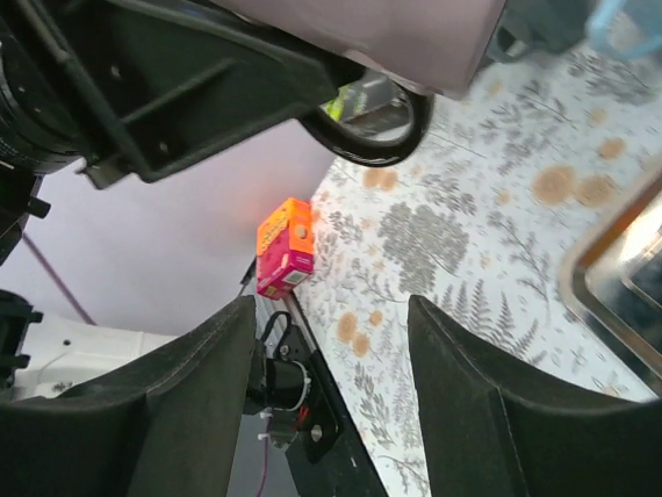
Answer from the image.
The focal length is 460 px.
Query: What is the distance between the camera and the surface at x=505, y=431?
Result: Around 0.064 meters.
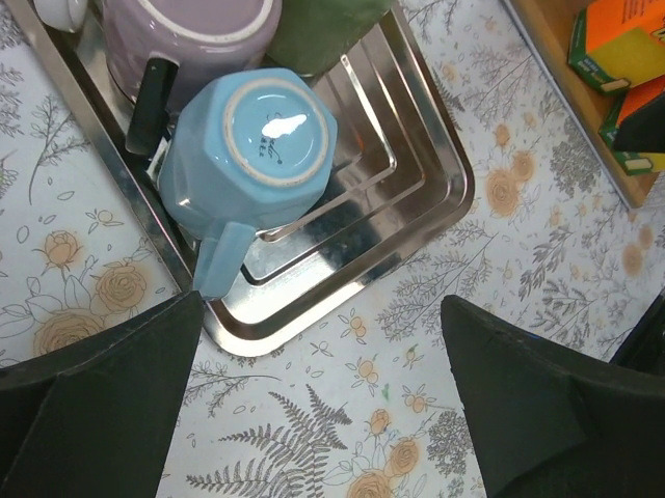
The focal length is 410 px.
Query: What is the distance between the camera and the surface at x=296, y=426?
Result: Around 0.289 meters.
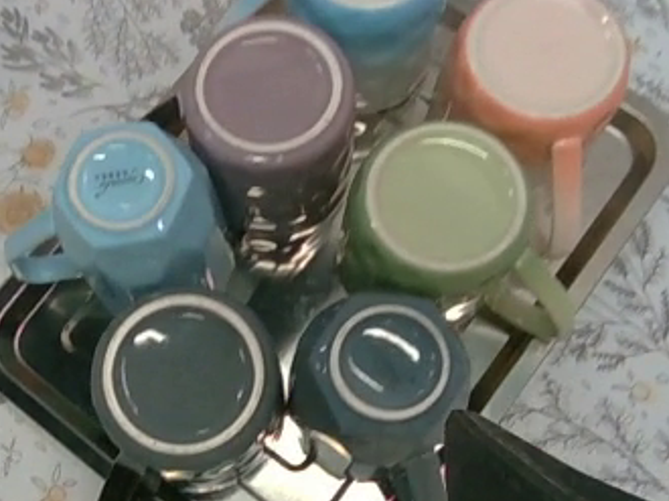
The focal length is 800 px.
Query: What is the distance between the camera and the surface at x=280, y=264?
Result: Around 0.450 meters.
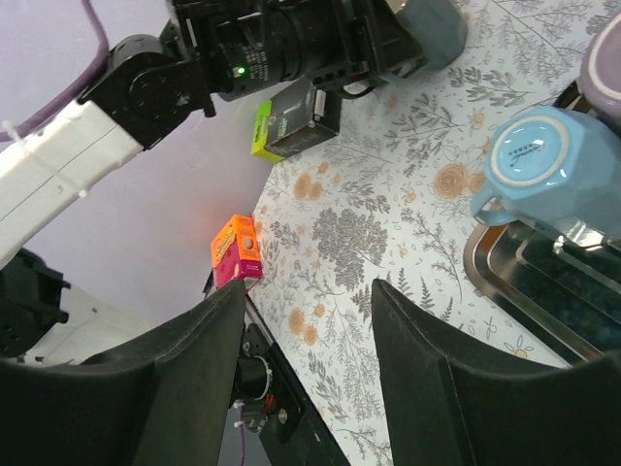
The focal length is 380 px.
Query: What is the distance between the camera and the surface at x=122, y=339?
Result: Around 0.413 meters.
